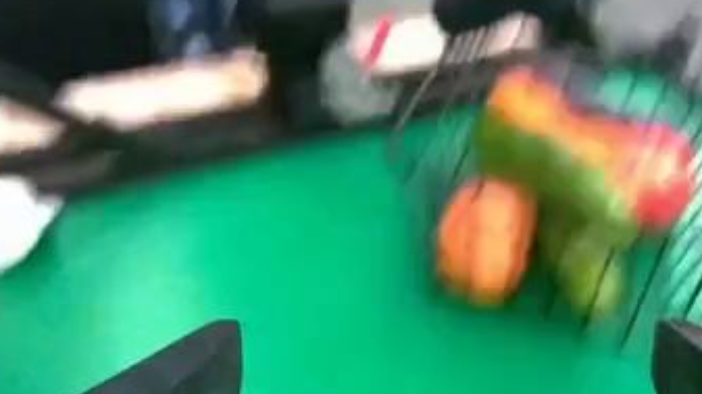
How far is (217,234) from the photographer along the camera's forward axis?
526mm

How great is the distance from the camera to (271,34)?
0.542m

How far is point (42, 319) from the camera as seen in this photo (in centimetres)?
46.4

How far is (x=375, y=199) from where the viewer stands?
55.4cm

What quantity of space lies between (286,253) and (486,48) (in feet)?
1.112

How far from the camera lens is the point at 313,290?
1.559ft

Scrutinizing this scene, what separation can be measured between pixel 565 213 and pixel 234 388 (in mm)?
369

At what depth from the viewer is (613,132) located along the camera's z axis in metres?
0.497

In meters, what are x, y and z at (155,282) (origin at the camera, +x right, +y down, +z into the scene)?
(-0.138, 0.061, 0.488)

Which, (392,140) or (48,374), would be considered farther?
(392,140)

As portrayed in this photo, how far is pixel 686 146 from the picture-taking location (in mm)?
594

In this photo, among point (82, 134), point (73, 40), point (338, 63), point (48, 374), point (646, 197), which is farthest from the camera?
point (73, 40)

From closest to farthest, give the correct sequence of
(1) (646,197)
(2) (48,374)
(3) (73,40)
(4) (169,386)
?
(4) (169,386), (2) (48,374), (1) (646,197), (3) (73,40)

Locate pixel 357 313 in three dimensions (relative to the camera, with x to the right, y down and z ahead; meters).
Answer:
(0.005, 0.079, 0.455)

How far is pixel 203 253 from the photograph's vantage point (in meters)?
0.510

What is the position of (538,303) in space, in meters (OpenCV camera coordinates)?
(0.129, 0.073, 0.455)

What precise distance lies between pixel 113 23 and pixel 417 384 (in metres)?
1.253

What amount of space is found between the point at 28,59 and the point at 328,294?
3.883 ft

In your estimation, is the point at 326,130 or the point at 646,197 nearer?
the point at 646,197

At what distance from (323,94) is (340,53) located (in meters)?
0.039

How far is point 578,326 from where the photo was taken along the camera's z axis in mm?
438

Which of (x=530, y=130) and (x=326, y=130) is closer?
(x=530, y=130)

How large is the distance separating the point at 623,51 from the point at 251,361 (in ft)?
1.674
